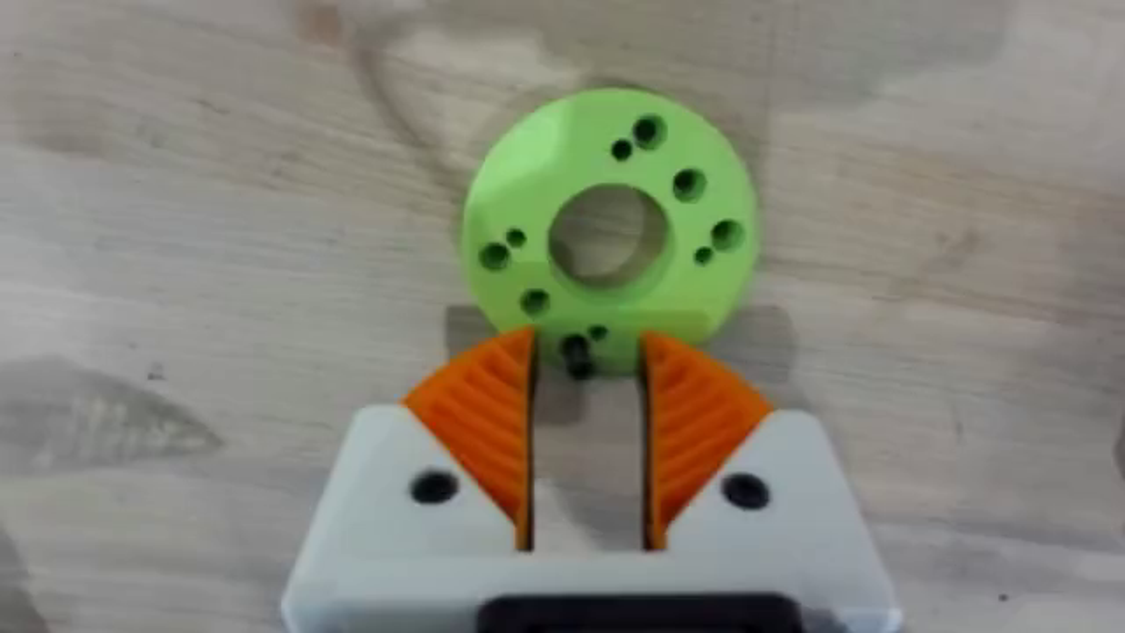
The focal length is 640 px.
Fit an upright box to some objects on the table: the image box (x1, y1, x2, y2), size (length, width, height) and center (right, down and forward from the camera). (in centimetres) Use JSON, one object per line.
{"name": "green round plastic disc", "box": [462, 88, 759, 375], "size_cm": [8.4, 7.1, 4.4], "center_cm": [1.6, -2.7, 18.4]}

